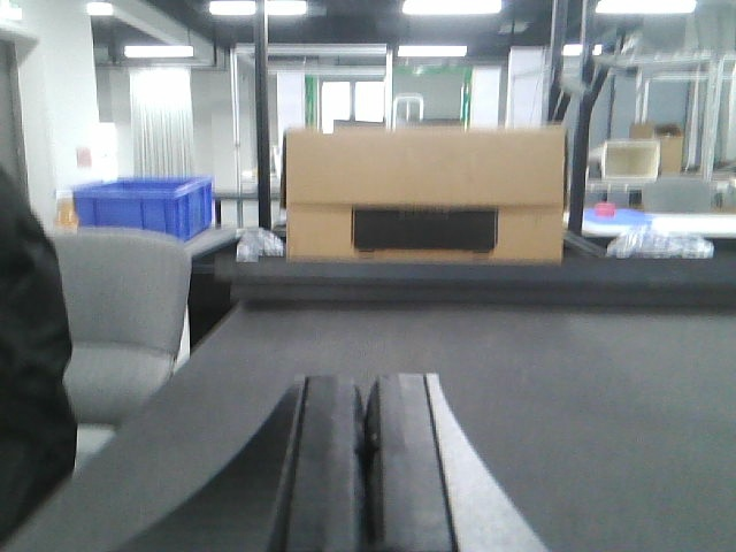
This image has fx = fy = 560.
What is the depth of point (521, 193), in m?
0.891
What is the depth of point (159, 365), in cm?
116.4
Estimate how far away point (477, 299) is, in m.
0.973
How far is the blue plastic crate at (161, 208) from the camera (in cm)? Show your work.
True size ≈ 37.4 cm
Opposite edges: (76, 208), (212, 208)
Apparent size = 212 - 76 = 136 px
Depth = focal length × true size / apparent size = 560 × 37.4 / 136 = 154.0 cm
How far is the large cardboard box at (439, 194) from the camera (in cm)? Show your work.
True size ≈ 43.7 cm
Opposite edges: (288, 194), (562, 194)
Apparent size = 562 - 288 = 274 px
Depth = focal length × true size / apparent size = 560 × 43.7 / 274 = 89.3 cm
